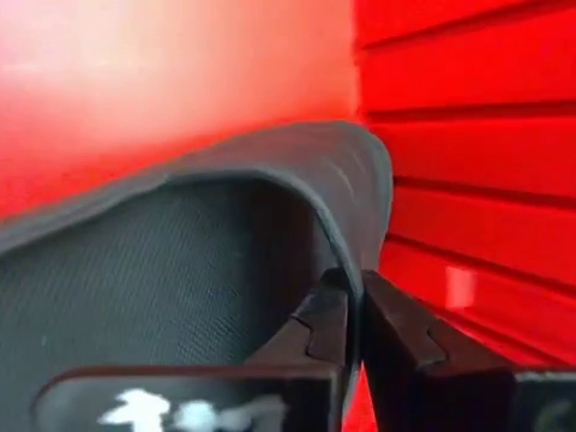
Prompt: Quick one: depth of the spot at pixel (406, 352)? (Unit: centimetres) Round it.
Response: 6 centimetres

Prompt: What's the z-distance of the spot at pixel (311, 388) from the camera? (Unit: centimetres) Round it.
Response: 3 centimetres

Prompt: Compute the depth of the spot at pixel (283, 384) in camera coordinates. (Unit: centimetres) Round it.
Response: 3 centimetres

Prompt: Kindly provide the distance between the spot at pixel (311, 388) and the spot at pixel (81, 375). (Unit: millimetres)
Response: 21 millimetres

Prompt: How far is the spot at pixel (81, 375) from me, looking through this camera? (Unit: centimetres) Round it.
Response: 4 centimetres

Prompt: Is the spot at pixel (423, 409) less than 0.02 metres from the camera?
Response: no

